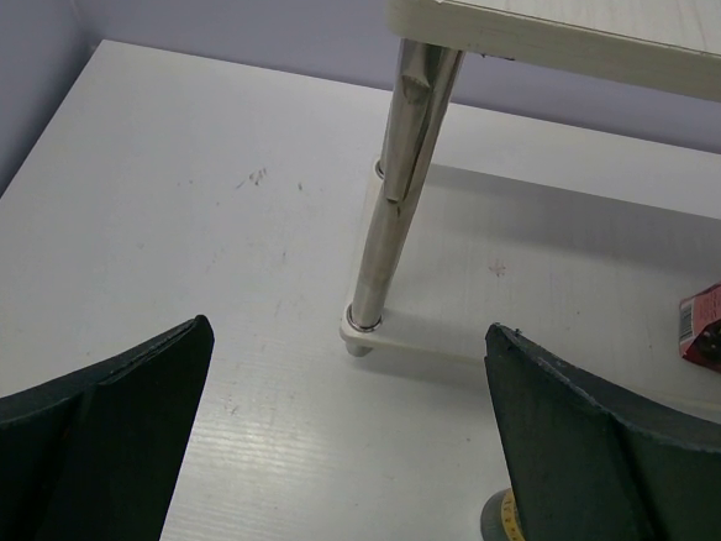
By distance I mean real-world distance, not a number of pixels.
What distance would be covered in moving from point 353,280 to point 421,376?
0.11 meters

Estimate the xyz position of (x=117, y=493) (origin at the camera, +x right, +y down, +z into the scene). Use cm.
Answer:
(-4.9, 4.5, 9.6)

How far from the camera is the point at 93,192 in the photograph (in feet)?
1.67

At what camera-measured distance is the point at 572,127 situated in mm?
612

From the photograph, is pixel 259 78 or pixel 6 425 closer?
pixel 6 425

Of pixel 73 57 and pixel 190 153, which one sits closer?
pixel 190 153

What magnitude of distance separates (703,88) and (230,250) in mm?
417

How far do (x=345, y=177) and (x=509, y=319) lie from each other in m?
0.25

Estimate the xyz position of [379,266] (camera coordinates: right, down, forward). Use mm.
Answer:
(12, -3, 307)

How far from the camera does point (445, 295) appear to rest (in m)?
0.41

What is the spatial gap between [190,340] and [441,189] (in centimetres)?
37.0

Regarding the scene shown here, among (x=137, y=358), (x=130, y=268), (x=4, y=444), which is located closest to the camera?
(x=4, y=444)

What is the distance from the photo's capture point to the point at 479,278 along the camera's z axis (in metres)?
0.43

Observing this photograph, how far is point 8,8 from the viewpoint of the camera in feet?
1.61

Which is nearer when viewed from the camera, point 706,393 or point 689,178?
point 706,393

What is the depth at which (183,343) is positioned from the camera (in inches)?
5.11

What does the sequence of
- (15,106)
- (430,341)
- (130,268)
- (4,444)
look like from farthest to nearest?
(15,106) > (130,268) > (430,341) > (4,444)

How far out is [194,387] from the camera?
0.450ft

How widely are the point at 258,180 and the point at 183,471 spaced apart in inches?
11.82

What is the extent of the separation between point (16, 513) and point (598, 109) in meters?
0.67

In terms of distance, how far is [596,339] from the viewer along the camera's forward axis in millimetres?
408

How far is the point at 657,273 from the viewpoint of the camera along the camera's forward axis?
445 millimetres

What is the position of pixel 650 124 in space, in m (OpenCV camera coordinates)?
(0.364, -0.184, 0.600)
